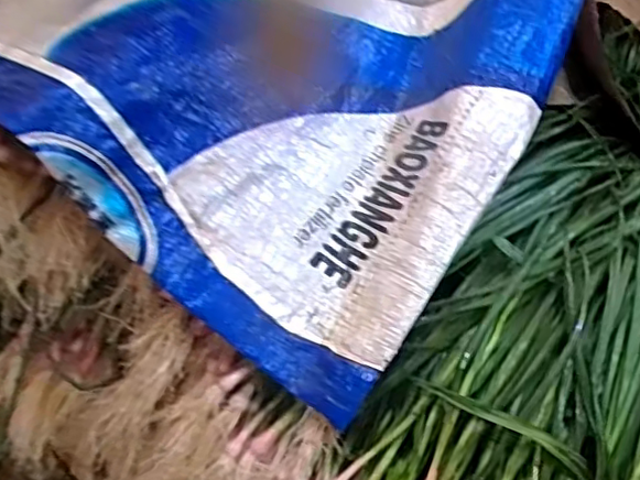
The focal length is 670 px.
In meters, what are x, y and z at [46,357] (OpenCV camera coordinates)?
(-0.213, 0.093, 0.564)

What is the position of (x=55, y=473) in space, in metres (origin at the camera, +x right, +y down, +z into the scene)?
(-0.267, 0.240, 0.730)

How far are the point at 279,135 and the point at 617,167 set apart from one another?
314 mm

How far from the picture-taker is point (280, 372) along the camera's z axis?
486 millimetres

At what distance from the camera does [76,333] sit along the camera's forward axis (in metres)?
0.571

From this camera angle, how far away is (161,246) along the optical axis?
48.9 centimetres

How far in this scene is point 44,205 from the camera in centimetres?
50.1

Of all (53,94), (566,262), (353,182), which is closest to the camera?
(53,94)

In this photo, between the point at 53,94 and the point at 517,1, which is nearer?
the point at 53,94

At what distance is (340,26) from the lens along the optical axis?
22.39 inches

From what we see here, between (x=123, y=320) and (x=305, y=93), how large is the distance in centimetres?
23.3

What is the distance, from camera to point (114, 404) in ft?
1.715

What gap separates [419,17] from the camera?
24.40 inches

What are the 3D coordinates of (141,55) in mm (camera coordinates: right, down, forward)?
(-121, -127, 480)

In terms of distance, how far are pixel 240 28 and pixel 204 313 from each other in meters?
0.218

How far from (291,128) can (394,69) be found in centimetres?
12.3

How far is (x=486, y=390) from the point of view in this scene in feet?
1.572

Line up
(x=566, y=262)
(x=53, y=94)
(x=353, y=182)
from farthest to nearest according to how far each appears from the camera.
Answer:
(x=353, y=182)
(x=566, y=262)
(x=53, y=94)

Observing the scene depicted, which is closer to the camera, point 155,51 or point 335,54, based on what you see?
point 155,51

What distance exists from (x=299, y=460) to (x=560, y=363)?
199mm

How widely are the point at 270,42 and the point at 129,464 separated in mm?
347

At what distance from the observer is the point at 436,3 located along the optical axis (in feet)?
2.061

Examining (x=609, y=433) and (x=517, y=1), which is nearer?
(x=609, y=433)
